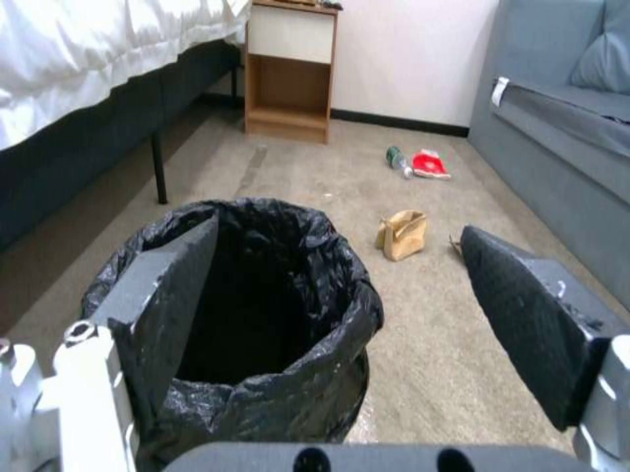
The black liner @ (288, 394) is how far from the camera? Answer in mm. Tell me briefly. It's roughly 226 mm from the lens.
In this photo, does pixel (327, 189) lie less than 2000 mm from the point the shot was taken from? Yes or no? Yes.
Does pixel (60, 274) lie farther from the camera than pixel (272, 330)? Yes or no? Yes.
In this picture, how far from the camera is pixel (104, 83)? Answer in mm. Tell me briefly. Depth: 548 mm.
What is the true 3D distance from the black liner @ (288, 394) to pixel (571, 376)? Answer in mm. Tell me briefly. Just about 176 mm.
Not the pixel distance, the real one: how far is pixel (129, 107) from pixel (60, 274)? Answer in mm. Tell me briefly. Somewhere around 318 mm.
